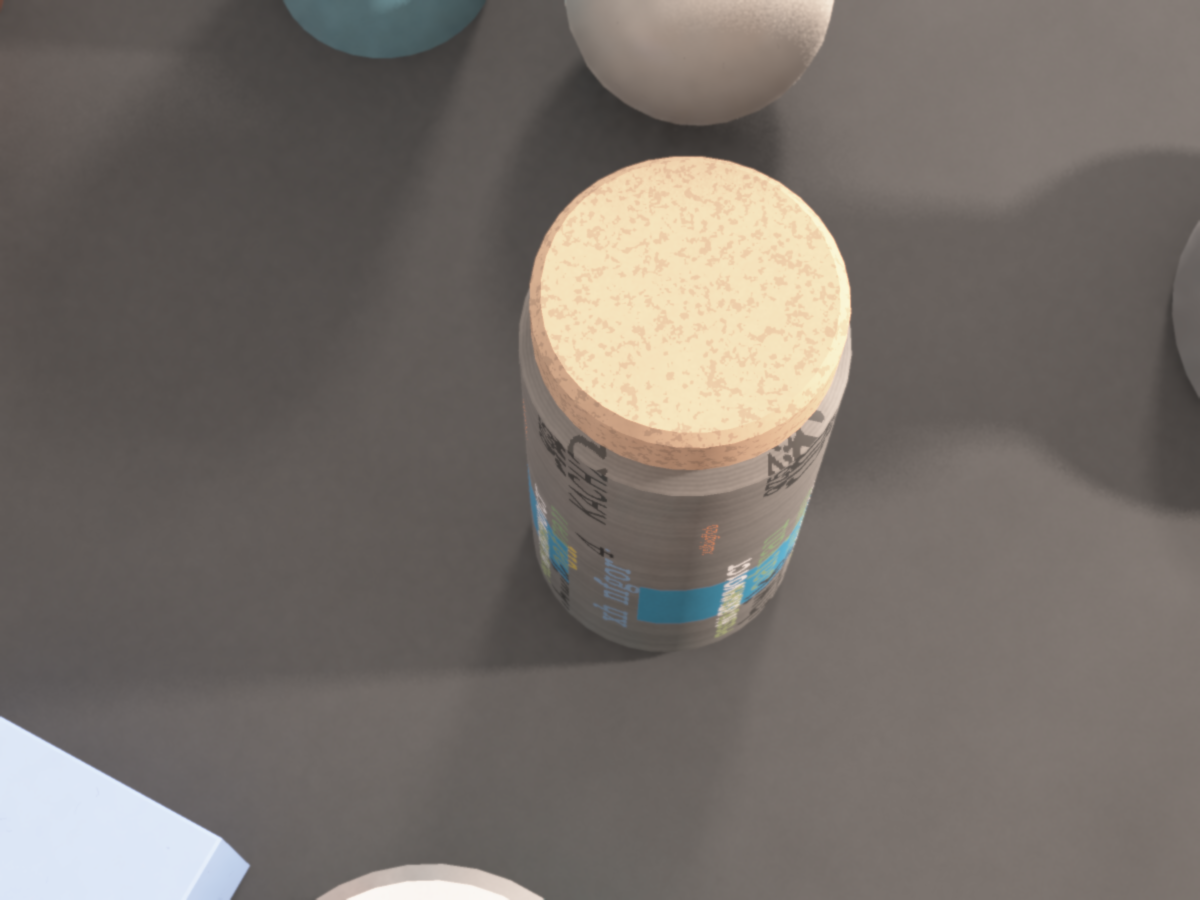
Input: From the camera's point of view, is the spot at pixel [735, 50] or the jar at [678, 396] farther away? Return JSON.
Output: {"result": "spot at pixel [735, 50]"}
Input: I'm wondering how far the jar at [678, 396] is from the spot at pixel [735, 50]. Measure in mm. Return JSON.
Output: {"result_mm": 150}
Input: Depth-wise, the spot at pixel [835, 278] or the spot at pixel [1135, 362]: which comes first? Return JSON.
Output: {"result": "spot at pixel [835, 278]"}
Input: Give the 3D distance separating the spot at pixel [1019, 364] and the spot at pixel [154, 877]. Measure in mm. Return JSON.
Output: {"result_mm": 240}
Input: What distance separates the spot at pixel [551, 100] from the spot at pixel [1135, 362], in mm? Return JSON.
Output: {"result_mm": 164}
